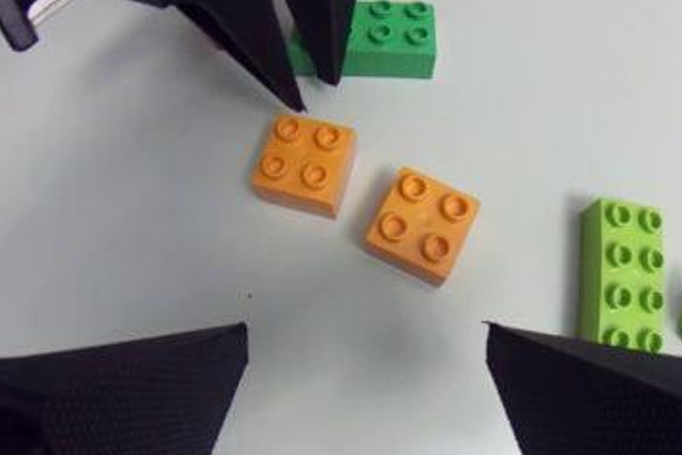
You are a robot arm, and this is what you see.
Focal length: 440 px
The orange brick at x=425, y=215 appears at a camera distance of 5.9 in.
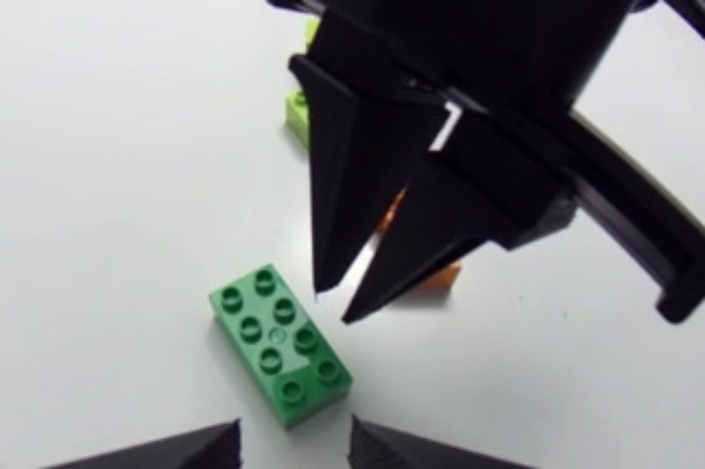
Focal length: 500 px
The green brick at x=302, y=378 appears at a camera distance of 7.5 in.
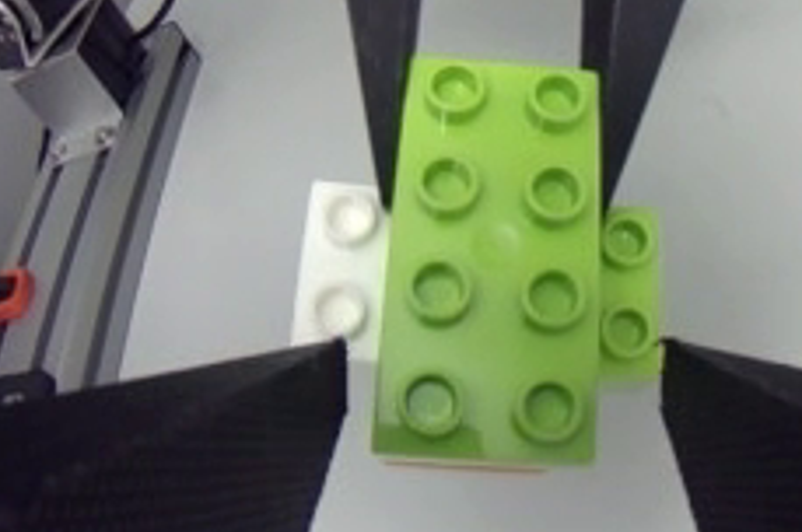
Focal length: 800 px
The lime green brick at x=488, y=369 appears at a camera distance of 4.2 in.
